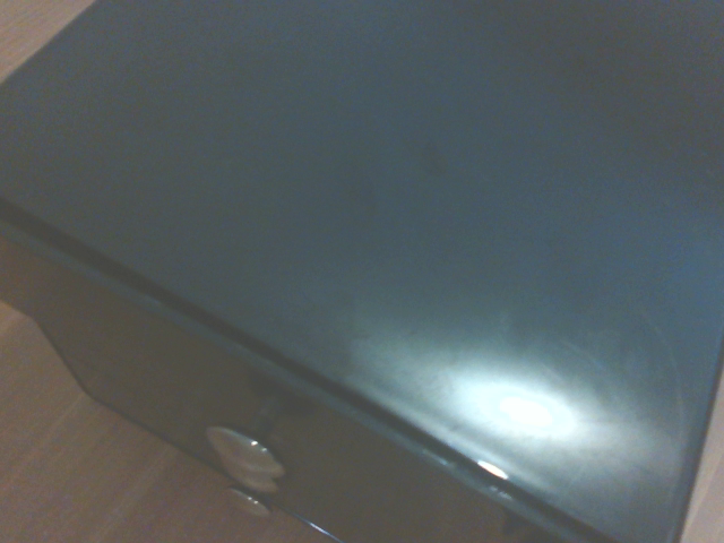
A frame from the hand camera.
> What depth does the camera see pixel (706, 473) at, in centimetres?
Pixel (706, 473) sits about 30.1 cm away.
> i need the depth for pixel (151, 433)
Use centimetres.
I'd say 27.2 cm.
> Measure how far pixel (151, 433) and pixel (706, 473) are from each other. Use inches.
Just about 9.3 in.
